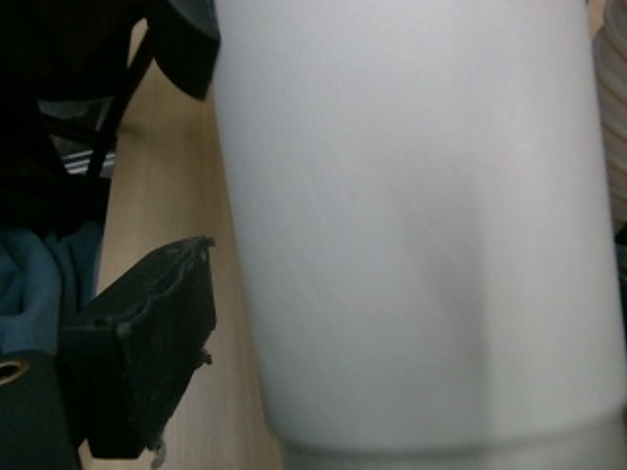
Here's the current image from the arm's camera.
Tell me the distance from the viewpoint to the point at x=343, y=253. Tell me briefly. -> Roughly 2.6 in from the viewpoint.
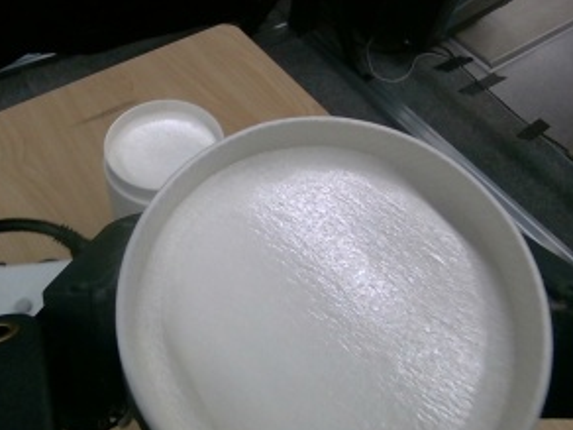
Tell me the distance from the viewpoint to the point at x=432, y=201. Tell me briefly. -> Roughly 3.5 in from the viewpoint.
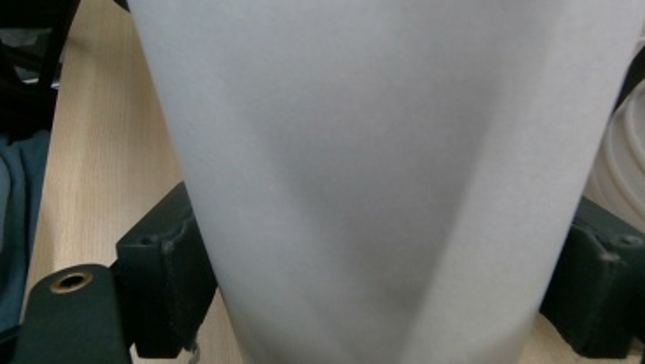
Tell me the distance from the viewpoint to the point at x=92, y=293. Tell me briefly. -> Roughly 2.5 in from the viewpoint.
